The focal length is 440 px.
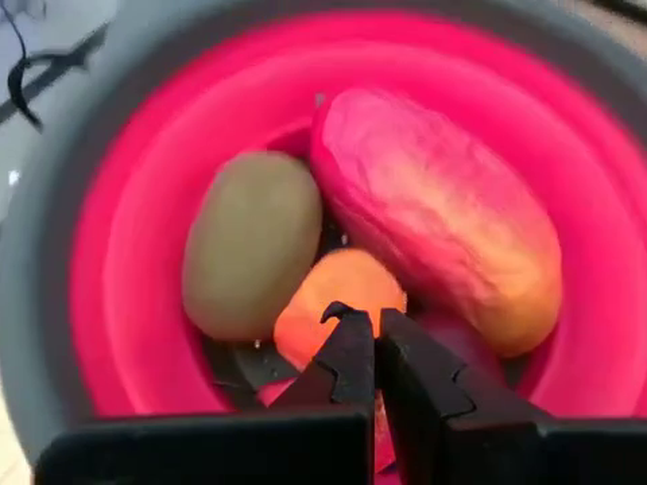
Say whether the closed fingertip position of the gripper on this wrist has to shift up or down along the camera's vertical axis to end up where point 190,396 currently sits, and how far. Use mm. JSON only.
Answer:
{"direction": "down", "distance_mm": 28}

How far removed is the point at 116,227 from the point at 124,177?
0.017m

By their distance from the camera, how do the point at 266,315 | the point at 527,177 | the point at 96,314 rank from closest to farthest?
the point at 96,314, the point at 266,315, the point at 527,177

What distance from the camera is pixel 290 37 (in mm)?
166

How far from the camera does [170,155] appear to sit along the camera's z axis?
0.514ft

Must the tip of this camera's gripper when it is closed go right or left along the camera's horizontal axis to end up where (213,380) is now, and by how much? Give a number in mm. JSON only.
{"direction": "left", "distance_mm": 51}

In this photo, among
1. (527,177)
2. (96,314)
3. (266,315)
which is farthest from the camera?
(527,177)

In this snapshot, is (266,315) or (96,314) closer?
(96,314)

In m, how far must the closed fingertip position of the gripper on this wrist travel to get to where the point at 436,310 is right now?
0.046

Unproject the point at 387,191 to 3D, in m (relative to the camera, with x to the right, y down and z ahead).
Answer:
(0.021, -0.017, 0.144)

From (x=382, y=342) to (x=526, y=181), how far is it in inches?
4.45

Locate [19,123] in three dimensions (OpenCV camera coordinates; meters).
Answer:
(-0.994, -0.390, 1.442)

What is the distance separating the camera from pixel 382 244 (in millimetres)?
149

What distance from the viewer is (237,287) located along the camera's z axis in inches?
5.59

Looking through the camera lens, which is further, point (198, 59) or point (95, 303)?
point (198, 59)

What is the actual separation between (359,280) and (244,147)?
0.072 meters

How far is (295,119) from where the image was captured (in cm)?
17.8

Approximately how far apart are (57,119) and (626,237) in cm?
18.0

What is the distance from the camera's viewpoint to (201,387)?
0.141 m

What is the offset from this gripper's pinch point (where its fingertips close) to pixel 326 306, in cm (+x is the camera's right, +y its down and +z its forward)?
(-1.2, -0.1, 2.4)

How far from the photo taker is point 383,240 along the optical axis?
14.9 centimetres

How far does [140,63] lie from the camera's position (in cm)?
14.0

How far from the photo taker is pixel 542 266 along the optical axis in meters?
0.139

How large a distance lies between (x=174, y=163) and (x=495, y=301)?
4.72 inches

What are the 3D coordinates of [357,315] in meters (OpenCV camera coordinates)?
(0.008, 0.017, 0.101)

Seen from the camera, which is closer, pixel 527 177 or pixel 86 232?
pixel 86 232

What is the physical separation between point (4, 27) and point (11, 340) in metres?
2.036
